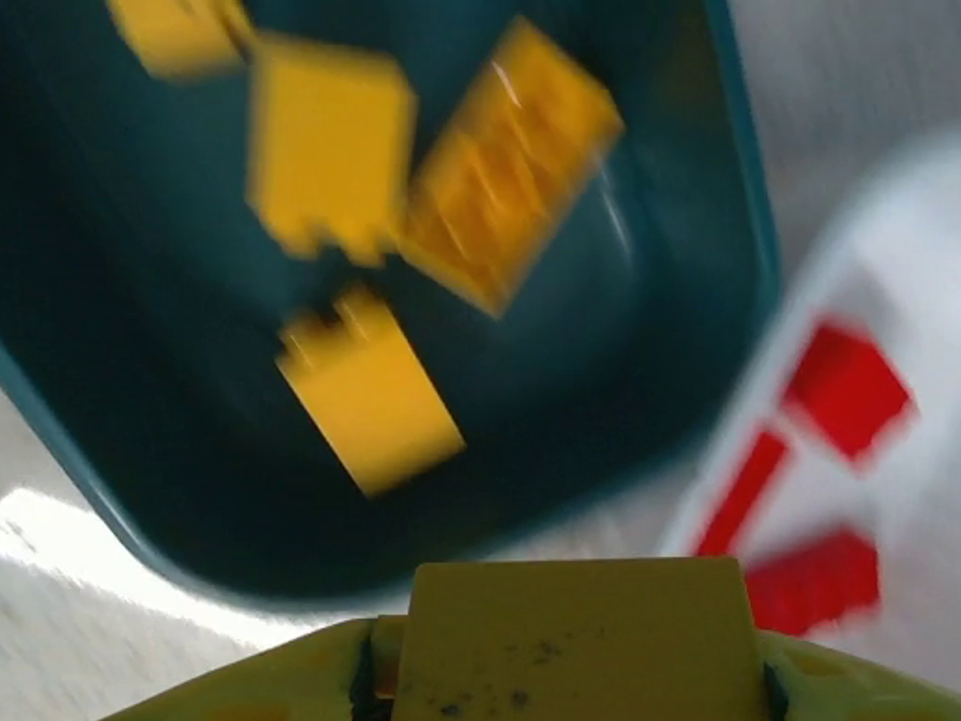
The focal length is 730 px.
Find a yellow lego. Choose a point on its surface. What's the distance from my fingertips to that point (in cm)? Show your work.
Where the fingertips would meet: at (566, 667), depth ~ 9.3 cm
Yellow lego: at (505, 170), depth ~ 19.4 cm
Ahead = object depth - fingertip depth = 19.4 - 9.3 = 10.1 cm
Right of the fingertips ~ -1.5 cm
Down from the fingertips ~ -9.6 cm
Straight-line distance = sqrt(ahead**2 + right**2 + down**2) = sqrt(10.1**2 + (-1.5)**2 + (-9.6)**2) = 14.0 cm
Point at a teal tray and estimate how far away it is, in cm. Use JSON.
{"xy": [129, 295], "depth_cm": 19.1}
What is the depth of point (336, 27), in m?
0.189
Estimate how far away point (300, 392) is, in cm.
18.7
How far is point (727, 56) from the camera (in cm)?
16.0
